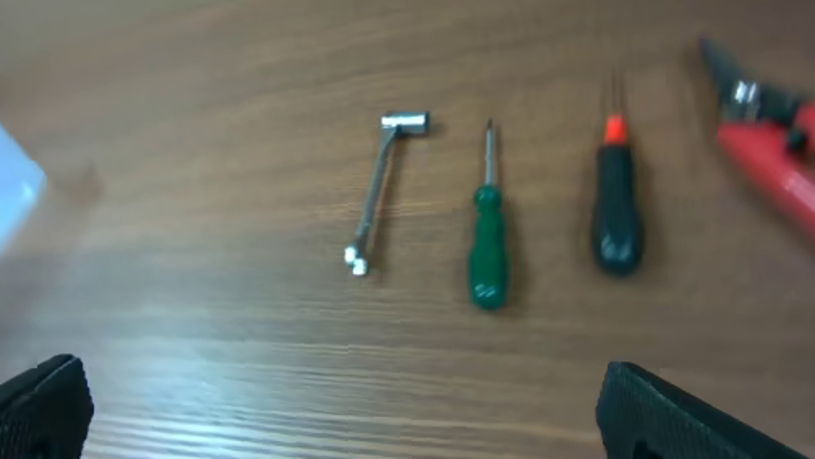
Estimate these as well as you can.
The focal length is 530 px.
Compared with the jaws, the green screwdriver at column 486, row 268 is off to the right.
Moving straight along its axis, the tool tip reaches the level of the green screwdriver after 0.14m.
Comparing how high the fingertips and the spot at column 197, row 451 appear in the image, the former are higher.
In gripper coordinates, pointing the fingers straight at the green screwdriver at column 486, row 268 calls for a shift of 0.07m right and 0.06m down.
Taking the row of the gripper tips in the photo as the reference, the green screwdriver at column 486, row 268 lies above it.
